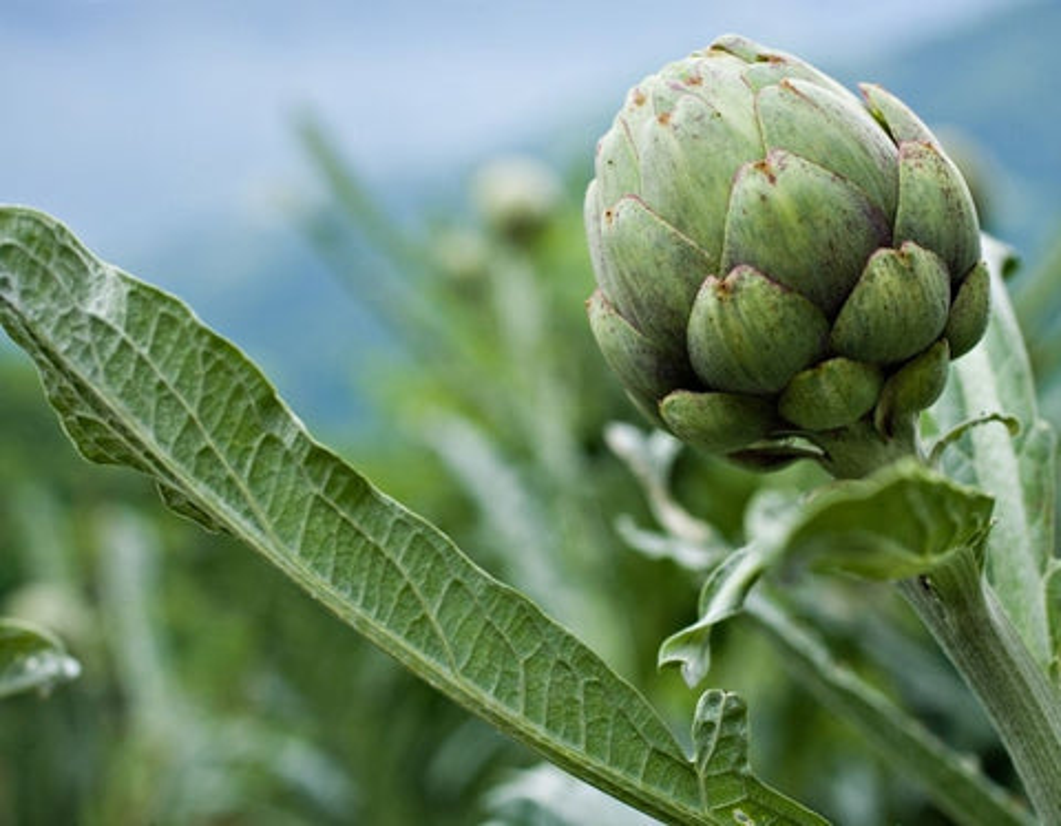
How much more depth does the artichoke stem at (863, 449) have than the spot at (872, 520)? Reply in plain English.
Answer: About 9.3 cm further away.
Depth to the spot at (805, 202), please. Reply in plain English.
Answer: It's roughly 42.5 cm from the lens.
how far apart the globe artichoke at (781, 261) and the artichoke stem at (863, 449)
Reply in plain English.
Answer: Best guess: 5.8 cm.
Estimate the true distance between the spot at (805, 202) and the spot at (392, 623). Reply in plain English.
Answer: That's roughly 13.5 cm.
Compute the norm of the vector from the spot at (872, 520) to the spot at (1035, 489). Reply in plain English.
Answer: Straight line: 16.3 cm.
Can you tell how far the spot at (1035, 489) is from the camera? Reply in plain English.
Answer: Roughly 52.1 cm from the viewpoint.
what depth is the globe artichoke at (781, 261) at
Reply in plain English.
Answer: It's about 42.7 cm away.
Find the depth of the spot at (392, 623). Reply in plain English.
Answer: The camera is 47.3 cm from the spot at (392, 623).
